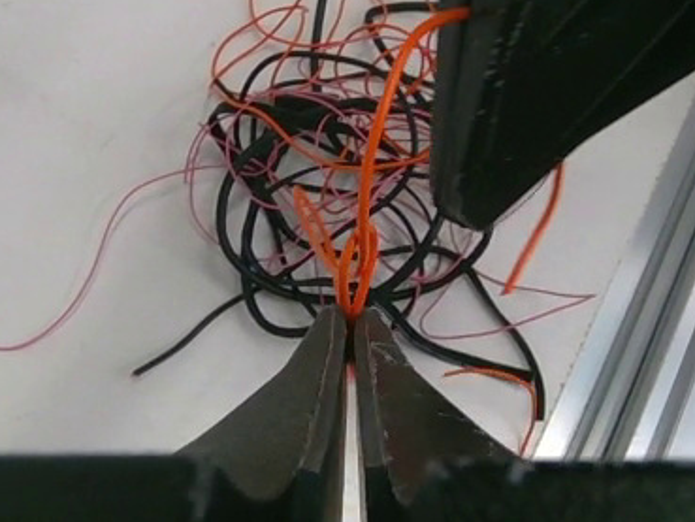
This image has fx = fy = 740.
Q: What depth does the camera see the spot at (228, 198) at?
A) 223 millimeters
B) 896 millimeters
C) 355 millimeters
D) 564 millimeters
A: C
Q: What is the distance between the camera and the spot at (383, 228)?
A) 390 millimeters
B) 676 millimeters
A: A
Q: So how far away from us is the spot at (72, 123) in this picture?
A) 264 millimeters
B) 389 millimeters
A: B
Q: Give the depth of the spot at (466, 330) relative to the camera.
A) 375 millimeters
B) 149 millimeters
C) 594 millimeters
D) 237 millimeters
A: A
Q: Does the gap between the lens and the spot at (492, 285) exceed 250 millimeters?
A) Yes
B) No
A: A
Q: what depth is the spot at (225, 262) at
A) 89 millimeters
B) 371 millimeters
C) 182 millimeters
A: B
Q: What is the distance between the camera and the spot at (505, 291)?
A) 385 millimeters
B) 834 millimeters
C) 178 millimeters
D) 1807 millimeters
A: A
